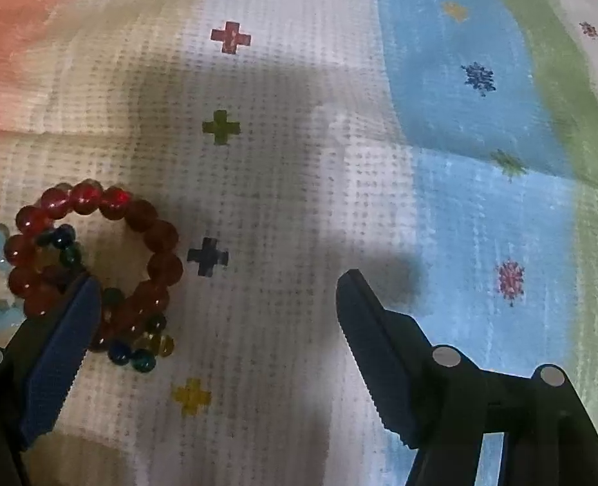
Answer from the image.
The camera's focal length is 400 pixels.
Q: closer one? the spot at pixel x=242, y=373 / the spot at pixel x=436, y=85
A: the spot at pixel x=242, y=373
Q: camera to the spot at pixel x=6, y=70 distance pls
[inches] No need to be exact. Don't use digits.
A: six inches
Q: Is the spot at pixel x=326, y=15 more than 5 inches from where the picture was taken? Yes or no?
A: yes
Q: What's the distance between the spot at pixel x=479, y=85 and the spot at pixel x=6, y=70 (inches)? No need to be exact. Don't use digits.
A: ten inches
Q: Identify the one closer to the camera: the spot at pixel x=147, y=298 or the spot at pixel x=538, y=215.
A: the spot at pixel x=147, y=298
